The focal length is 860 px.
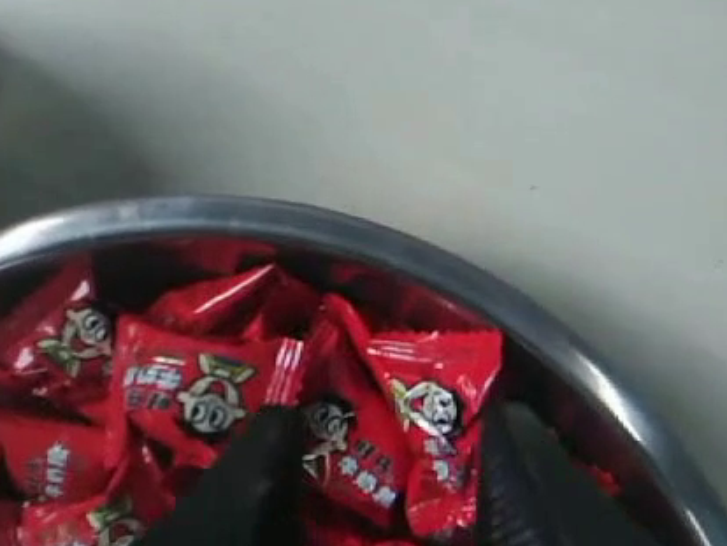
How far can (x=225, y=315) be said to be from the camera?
0.183 metres

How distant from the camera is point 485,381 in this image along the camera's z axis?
0.550 feet

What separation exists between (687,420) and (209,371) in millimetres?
110

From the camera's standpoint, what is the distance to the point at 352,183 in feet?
0.685

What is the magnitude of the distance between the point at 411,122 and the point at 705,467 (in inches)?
4.16

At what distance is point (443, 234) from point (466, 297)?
1.53 inches

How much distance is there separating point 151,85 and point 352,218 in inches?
2.86

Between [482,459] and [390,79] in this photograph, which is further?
[390,79]

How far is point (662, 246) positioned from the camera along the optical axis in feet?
0.665

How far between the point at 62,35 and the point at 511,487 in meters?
0.170

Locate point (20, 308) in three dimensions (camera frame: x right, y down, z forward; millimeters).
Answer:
(-72, 7, 186)

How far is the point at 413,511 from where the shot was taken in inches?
7.07

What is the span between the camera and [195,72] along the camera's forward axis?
8.37 inches

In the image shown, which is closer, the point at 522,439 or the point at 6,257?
the point at 522,439

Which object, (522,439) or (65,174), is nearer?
(522,439)

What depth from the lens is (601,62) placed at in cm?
20.7

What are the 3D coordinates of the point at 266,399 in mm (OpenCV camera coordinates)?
(-19, 25, 173)

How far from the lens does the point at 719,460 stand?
19.9cm

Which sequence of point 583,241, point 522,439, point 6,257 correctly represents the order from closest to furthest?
point 522,439, point 6,257, point 583,241

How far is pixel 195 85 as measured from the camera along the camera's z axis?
0.697 feet

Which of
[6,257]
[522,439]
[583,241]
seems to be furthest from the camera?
[583,241]

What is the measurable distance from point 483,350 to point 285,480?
7.6cm

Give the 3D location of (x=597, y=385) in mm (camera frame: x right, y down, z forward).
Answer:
(46, 22, 168)
